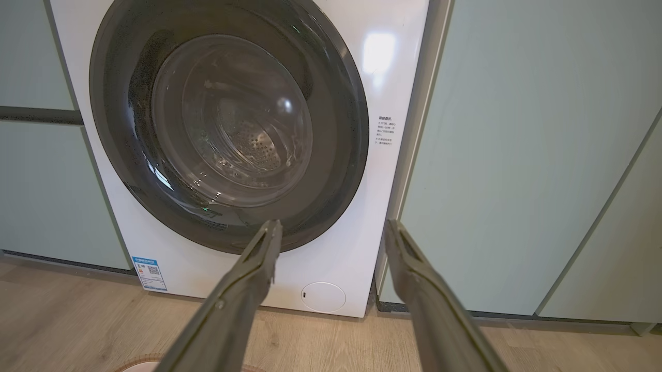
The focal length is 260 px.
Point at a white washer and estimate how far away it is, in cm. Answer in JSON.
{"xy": [309, 153], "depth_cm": 47.0}
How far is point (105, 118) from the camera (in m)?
0.444
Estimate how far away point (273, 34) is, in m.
0.381
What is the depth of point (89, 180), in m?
0.550
